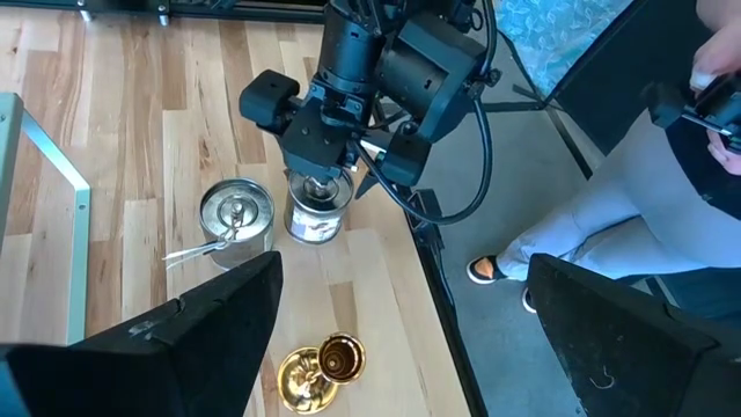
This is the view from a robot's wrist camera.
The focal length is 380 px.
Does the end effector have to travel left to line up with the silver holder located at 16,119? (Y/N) Y
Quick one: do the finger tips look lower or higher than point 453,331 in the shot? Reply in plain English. In the shot, the finger tips appear higher than point 453,331.
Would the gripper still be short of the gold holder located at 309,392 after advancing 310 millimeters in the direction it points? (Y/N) N
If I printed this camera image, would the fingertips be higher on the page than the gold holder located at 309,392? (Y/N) Y.
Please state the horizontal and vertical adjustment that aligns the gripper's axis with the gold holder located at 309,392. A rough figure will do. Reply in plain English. Aligning the claw with the gold holder located at 309,392 in gripper coordinates takes 8 centimeters left and 27 centimeters down.
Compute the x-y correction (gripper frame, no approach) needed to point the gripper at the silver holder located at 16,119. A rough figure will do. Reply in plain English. The in-plane displacement from the gripper axis to the silver holder located at 16,119 amounts to 32 centimeters left and 2 centimeters up.
